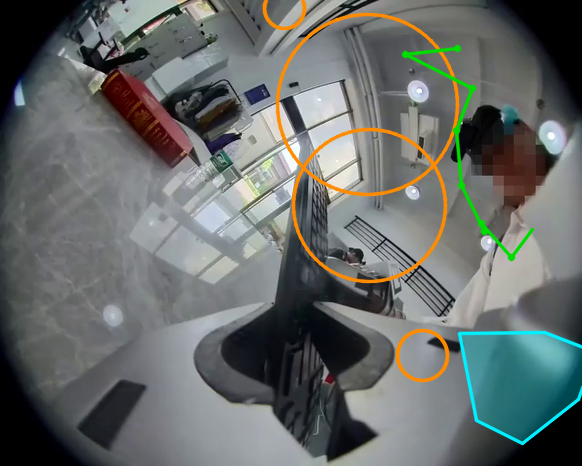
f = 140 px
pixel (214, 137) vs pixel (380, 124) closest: Pixel (214, 137)
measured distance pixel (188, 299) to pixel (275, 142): 12.5 feet
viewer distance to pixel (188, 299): 0.3 feet
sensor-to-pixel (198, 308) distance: 0.4 feet
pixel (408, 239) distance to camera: 13.8 feet
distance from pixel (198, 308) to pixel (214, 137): 8.9 feet
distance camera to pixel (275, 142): 9.9 feet
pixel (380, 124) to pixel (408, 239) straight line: 13.1 feet
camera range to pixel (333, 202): 16.0 feet
